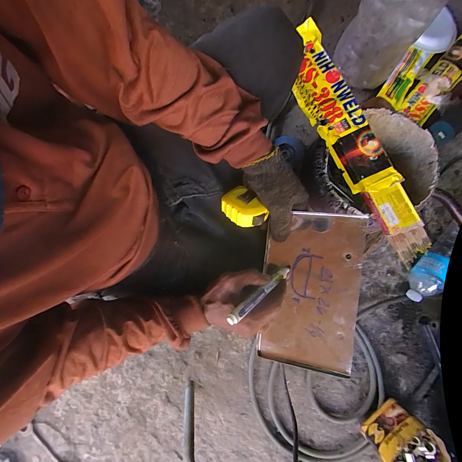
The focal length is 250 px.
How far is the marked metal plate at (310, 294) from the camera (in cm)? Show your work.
Opposite edges: (319, 212), (301, 367)
Physical size across the view ≈ 23.8 cm
Apparent size = √((319 - 301)² + (367 - 212)²) = 156 px
Depth = focal length · physical size / apparent size = 250 · 23.8 / 156 = 38.1 cm
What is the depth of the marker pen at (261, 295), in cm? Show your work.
Opposite edges: (228, 323), (289, 266)
Physical size across the view ≈ 11.6 cm
Apparent size = √((289 - 228)² + (323 - 266)²) = 83 px
Depth = focal length · physical size / apparent size = 250 · 11.6 / 83 = 34.9 cm
